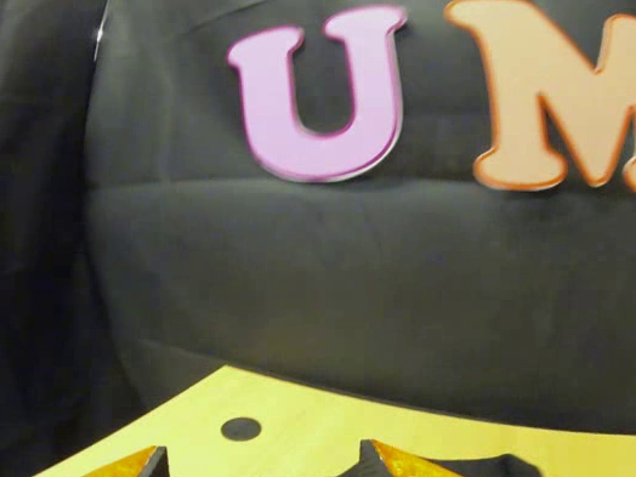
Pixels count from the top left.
A string stretched from the spot at pixel [472, 385] to the spot at pixel [500, 210] would measure 20cm.
The photo places the spot at pixel [472, 385] at a depth of 37cm.
Relative to the camera, the spot at pixel [500, 210] sits at a depth of 35cm.
Measured point to point, the spot at pixel [217, 305] and the spot at pixel [196, 304] are 4cm apart.
Of the spot at pixel [537, 245] and the spot at pixel [346, 151], the camera is closer to the spot at pixel [537, 245].
In this image, the spot at pixel [196, 304] is behind the spot at pixel [312, 157] by roughly 8cm.
Taking depth into account, the spot at pixel [312, 157] and the spot at pixel [346, 151] are 4cm apart.
